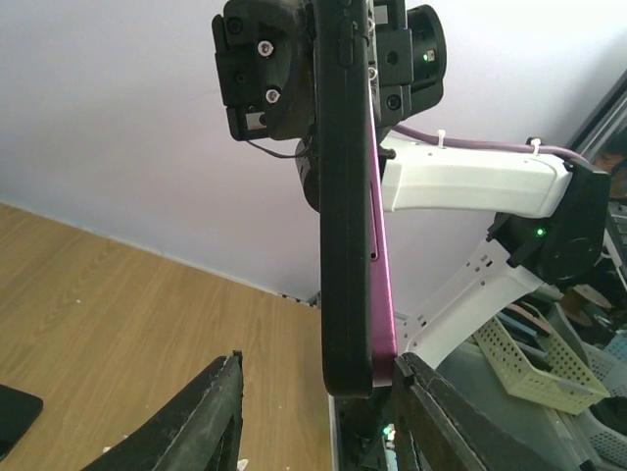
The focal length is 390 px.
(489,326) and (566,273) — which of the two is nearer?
(566,273)

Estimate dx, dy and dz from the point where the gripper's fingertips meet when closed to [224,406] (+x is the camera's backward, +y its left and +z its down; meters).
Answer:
(0.014, 0.019, 0.001)

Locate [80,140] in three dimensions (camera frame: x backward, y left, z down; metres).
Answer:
(-0.653, 0.396, -0.169)

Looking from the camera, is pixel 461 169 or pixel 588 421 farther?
pixel 588 421

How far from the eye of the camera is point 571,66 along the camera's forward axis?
0.614 metres

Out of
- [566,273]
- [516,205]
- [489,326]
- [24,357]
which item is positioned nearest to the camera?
[516,205]

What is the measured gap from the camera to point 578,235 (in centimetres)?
35.9

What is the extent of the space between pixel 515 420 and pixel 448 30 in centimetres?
70.7

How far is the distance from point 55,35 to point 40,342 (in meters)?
0.449

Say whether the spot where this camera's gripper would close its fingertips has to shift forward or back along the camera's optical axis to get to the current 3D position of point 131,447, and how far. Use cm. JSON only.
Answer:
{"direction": "back", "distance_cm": 4.1}

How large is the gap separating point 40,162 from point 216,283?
0.372m

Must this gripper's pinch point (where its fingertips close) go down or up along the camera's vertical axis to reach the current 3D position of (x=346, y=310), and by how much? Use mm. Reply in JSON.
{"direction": "up", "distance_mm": 18}

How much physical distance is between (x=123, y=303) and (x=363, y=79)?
1.914 feet

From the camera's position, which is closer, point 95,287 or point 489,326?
point 95,287

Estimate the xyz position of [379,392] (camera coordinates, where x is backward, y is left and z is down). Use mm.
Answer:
(-488, -86, 194)

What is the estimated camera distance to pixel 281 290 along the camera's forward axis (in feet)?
2.710

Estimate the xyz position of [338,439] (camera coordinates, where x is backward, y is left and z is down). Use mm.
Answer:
(-535, -37, 279)

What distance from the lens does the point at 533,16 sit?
0.577 m

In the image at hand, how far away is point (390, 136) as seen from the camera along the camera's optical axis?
346 mm

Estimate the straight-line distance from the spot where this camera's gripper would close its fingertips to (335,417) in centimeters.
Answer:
52.4

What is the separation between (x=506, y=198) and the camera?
348 millimetres

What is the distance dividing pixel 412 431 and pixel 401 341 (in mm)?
424

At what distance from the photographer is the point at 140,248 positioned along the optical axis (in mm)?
690

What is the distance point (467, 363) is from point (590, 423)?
0.953 ft

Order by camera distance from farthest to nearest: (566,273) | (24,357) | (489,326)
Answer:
(489,326) > (24,357) > (566,273)

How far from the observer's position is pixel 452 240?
0.774 metres

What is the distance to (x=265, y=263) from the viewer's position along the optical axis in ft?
2.589
